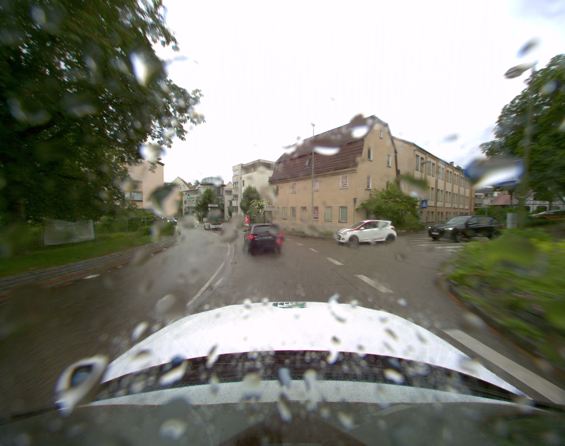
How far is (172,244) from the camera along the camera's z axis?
15830mm

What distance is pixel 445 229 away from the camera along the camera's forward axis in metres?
13.4

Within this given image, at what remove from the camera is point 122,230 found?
25055 mm

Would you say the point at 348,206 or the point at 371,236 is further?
the point at 348,206

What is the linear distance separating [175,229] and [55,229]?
25.8ft

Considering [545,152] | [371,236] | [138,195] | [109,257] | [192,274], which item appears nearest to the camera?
[192,274]

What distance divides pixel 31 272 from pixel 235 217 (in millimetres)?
47430

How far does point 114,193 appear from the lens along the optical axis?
1164cm

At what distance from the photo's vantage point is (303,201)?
2445 cm

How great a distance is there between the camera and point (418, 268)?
663cm

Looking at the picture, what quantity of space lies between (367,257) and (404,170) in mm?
24083

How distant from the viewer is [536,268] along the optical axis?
321 centimetres

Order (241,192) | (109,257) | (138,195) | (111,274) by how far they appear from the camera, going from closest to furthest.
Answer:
(111,274), (109,257), (138,195), (241,192)

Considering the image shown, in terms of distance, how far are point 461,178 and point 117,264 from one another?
2165 inches

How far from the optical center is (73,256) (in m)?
7.44

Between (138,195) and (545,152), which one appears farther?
(138,195)

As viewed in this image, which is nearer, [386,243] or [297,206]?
[386,243]

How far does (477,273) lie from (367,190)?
54.7 ft

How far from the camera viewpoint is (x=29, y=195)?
7545 mm

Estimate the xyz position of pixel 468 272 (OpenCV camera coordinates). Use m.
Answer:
(3.96, 1.09, 4.59)

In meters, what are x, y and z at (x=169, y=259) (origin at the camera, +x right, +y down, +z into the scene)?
(-5.38, 1.70, 9.70)

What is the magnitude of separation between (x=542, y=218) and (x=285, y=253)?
1158 inches

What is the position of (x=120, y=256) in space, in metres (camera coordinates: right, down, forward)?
(-7.11, 1.48, 9.06)
